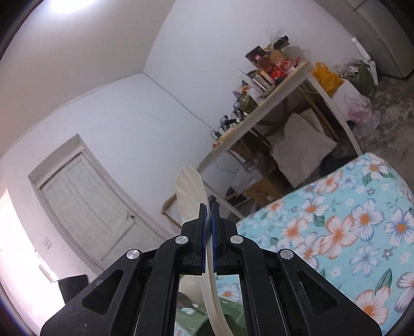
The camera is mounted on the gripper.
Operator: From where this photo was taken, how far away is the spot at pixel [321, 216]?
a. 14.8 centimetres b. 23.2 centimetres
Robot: b. 23.2 centimetres
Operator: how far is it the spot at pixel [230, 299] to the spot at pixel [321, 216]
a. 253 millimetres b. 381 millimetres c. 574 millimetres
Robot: a. 253 millimetres
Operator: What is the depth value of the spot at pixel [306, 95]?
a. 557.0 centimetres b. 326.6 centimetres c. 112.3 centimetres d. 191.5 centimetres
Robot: c. 112.3 centimetres
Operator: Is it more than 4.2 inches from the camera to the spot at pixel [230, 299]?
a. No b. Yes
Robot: b. Yes
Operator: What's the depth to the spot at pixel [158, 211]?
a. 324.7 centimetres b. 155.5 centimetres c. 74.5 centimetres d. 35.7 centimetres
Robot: b. 155.5 centimetres
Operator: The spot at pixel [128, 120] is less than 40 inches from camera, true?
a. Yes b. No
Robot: b. No
